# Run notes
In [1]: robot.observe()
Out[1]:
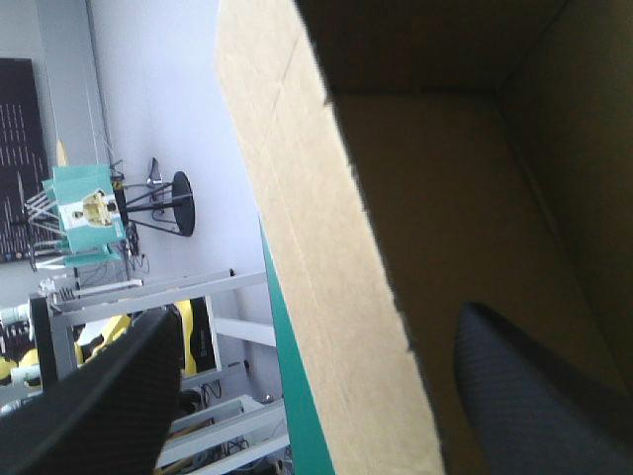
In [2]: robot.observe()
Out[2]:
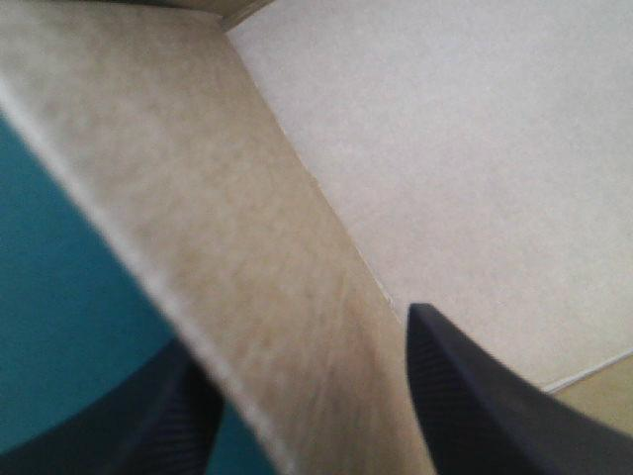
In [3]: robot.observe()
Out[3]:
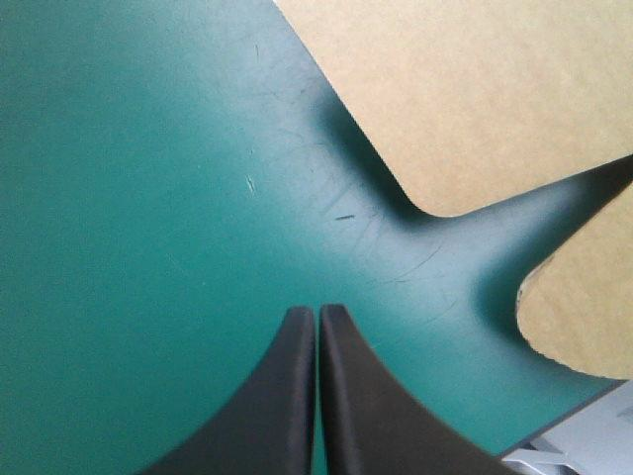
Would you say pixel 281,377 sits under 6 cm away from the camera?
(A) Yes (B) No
B

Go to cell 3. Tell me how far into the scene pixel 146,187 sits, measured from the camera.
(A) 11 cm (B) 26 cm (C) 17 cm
B

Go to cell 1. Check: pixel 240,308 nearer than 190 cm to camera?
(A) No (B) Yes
A

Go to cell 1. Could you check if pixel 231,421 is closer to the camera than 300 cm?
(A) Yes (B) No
A

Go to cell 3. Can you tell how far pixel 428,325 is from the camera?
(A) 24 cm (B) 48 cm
A

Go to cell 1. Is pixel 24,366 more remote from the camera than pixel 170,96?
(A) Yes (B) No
B

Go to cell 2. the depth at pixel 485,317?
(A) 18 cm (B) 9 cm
A

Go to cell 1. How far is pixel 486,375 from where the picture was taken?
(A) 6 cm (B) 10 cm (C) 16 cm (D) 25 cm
B

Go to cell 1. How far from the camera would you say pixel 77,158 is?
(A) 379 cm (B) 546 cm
B

